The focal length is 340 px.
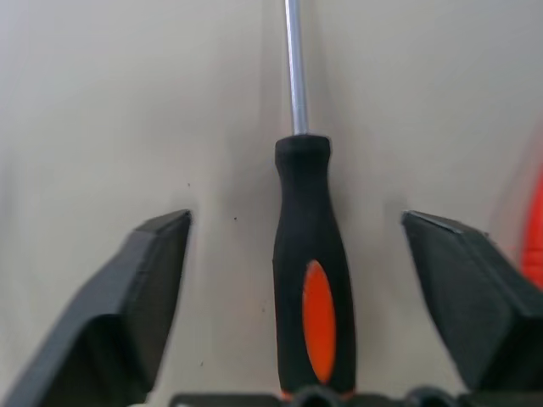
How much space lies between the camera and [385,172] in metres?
0.117

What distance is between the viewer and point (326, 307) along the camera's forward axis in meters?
0.090

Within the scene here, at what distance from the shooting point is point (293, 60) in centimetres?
11.5

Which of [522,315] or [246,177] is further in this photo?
[246,177]

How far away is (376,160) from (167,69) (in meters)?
0.080

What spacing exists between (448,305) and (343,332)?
28 mm

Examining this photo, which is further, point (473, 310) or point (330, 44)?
point (330, 44)

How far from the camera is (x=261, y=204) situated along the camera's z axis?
0.114 meters

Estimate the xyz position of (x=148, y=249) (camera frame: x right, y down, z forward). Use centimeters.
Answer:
(-2.7, 1.0, 7.2)

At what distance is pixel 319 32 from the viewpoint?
0.120 m

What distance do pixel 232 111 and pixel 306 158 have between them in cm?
3.6

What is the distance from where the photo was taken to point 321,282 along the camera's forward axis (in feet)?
0.297

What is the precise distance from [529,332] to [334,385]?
47 millimetres

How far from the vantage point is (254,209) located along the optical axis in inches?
4.48

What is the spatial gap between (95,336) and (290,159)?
6.5 centimetres

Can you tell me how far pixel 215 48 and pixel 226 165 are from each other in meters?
0.042

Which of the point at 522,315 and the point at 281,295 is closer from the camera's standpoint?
the point at 522,315

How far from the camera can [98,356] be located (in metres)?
0.060

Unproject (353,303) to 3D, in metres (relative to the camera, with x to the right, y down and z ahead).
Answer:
(0.023, 0.029, 0.095)

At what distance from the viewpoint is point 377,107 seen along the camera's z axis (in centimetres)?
11.9

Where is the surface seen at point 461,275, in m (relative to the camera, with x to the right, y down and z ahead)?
(0.042, 0.016, 0.073)
